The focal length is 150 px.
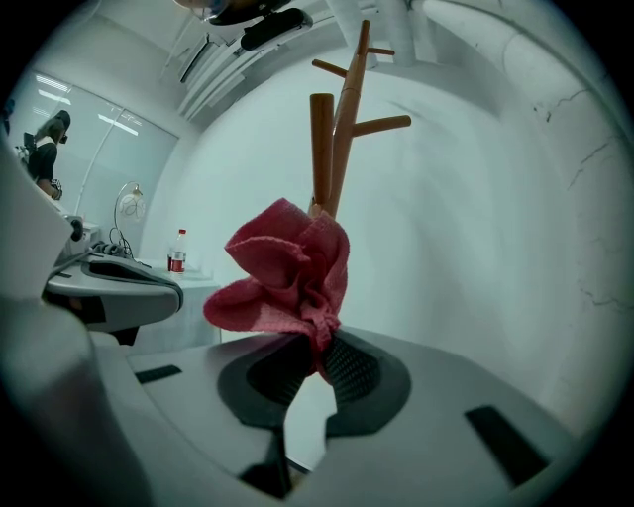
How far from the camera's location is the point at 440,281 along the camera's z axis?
0.258 metres

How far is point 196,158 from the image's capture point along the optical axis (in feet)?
3.522

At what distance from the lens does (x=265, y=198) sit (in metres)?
0.497

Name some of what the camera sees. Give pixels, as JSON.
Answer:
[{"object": "peg", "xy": [322, 149]}, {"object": "red cloth", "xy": [288, 273]}]

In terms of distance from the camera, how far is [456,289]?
24.1 cm

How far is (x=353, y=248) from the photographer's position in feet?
1.139

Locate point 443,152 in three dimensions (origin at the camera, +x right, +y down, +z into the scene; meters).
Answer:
(0.321, -0.263, 0.281)

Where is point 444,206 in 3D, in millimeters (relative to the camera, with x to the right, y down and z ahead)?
(279, -106, 273)

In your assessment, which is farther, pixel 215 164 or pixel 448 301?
pixel 215 164

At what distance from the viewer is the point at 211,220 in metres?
0.665

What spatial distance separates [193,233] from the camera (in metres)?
0.758

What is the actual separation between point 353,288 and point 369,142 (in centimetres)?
41.4

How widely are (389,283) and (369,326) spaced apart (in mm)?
104

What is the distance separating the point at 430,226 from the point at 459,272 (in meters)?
0.117

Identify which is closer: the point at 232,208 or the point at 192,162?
the point at 232,208

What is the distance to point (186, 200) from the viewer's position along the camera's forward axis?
0.948 m

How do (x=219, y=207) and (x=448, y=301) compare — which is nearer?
(x=448, y=301)

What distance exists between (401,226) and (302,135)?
49.2 centimetres
